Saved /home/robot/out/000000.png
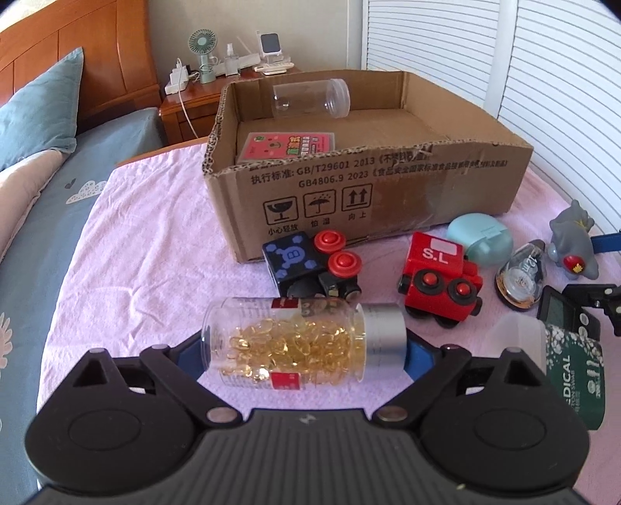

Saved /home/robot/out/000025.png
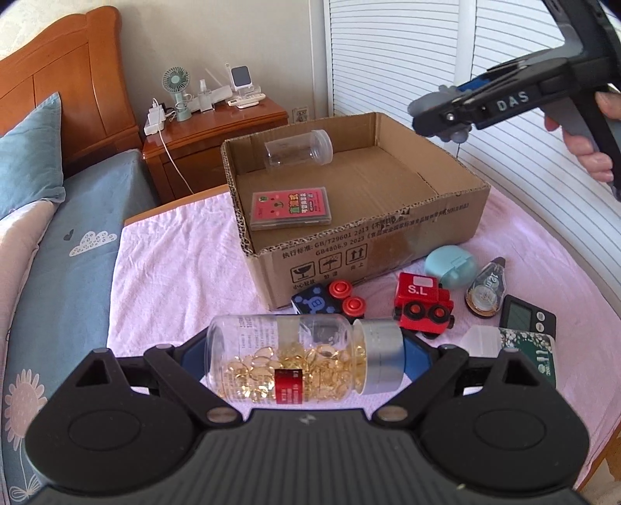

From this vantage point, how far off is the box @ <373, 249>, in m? 0.25 metres
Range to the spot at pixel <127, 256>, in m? 0.33 metres
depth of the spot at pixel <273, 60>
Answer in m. 1.03 metres
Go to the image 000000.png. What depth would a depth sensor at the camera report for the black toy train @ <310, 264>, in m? 0.16 metres
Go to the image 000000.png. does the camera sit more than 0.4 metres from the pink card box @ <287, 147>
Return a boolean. false
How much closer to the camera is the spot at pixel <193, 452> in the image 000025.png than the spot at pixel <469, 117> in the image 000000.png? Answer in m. 0.20 metres
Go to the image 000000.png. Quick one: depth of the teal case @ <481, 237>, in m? 0.18 metres
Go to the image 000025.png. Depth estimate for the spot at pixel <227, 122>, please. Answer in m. 0.80 metres
